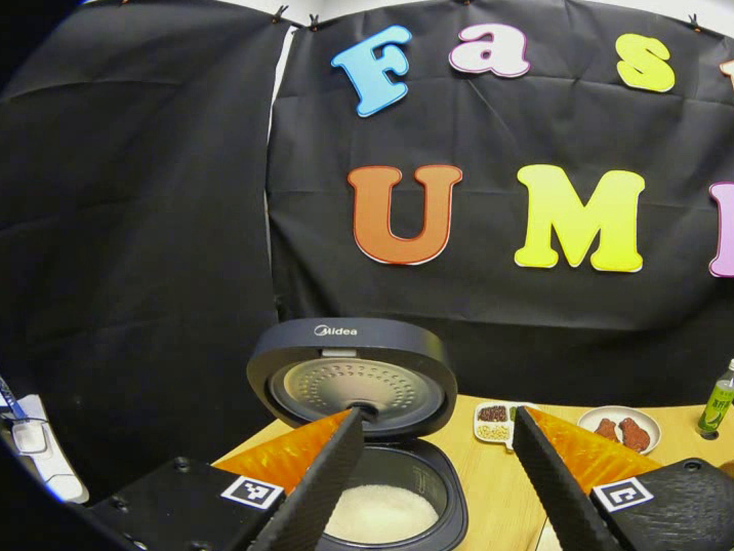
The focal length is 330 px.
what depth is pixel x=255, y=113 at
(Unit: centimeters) ~84 cm
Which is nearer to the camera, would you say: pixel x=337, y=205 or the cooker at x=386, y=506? the cooker at x=386, y=506
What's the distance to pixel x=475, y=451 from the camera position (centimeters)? ~50 cm
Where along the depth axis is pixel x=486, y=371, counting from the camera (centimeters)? ~78 cm
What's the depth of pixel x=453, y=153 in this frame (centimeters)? ~76 cm
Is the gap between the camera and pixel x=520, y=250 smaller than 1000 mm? yes
